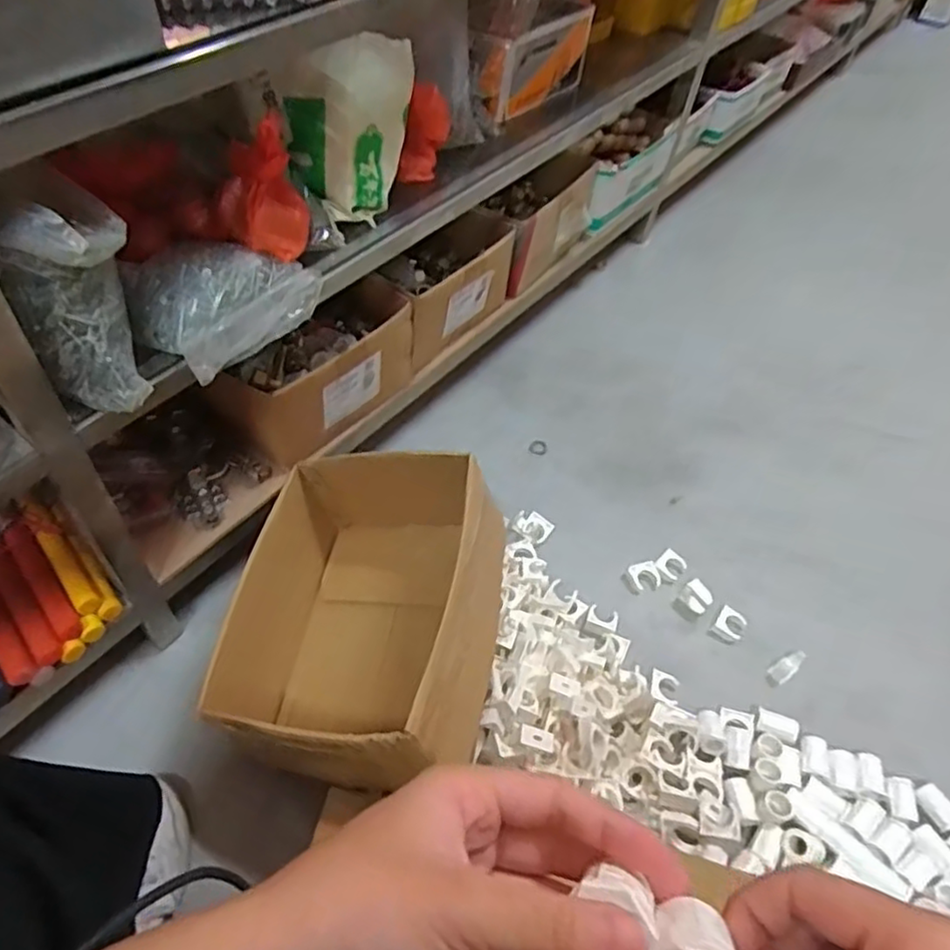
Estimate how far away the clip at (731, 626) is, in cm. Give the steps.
Edges: (738, 611), (722, 640)
Real span ≈ 3.8 cm
Apparent span = √((738 - 722)² + (640 - 611)²) = 33 px
Focal length ≈ 660 px
Distance = focal length · real span / apparent span = 660 · 3.8 / 33 = 76.0 cm
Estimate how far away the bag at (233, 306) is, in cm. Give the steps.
Edges: (121, 283), (322, 283)
Real span ≈ 18.4 cm
Apparent span = 322 - 121 = 201 px
Distance = focal length · real span / apparent span = 660 · 18.4 / 201 = 60.4 cm
